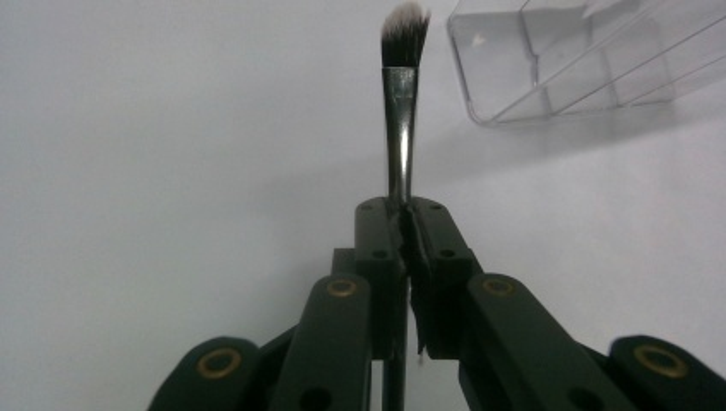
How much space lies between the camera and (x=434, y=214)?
0.312 feet

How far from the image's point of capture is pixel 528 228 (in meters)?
0.172

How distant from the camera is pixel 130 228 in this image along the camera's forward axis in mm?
139

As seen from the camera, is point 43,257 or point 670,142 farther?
point 670,142

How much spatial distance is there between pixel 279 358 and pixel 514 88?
17.0 centimetres

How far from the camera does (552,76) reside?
0.179 meters

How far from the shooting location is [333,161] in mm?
159

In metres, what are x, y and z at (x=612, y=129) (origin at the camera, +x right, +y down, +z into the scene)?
(0.130, -0.039, 0.191)

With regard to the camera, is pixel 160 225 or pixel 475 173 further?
pixel 475 173

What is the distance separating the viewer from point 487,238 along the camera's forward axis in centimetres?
16.7

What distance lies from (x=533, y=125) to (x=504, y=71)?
0.100ft

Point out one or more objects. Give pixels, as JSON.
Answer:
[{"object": "black makeup brush", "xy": [403, 77]}, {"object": "clear compartmented box", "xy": [589, 52]}]

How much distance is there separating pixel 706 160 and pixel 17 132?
32.1cm

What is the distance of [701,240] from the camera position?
0.625 feet

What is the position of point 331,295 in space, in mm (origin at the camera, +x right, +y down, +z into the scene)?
(-6, 17, 70)

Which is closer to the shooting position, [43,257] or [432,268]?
[432,268]

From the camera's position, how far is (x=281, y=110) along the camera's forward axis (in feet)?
0.519

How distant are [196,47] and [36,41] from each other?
0.190 feet
